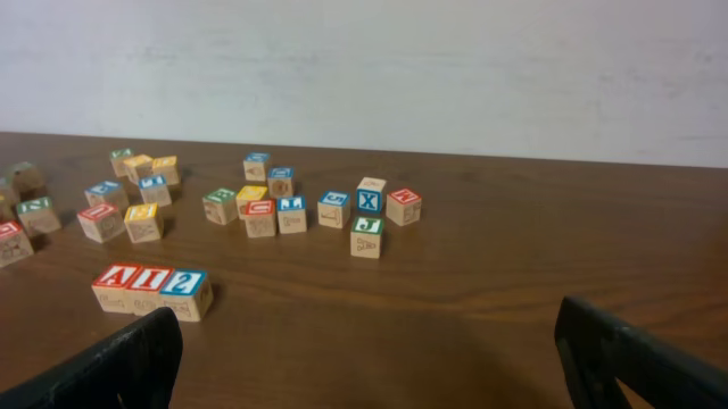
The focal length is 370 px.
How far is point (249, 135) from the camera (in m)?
0.641
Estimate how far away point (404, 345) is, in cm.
29.0
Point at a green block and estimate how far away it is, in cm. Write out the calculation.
Location: (367, 225)
Edges: (353, 223), (382, 227)
Apparent size = √((382 - 353)² + (227 - 223)²) = 29 px
Actual size ≈ 3.0 cm
Depth = focal length × actual size / apparent size = 370 × 3.0 / 29 = 38.3 cm
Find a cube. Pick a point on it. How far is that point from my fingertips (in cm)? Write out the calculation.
Where the fingertips would meet: at (359, 338), depth ≈ 9.5 cm
Cube: at (16, 249), depth ≈ 36.8 cm
Ahead = object depth - fingertip depth = 36.8 - 9.5 = 27.3 cm
Right of the fingertips ≈ -34.6 cm
Down from the fingertips ≈ 1.2 cm
Straight-line distance = √(ahead² + right² + down²) = √(27.3² + (-34.6)² + 1.2²) = 44.1 cm
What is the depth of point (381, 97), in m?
0.582
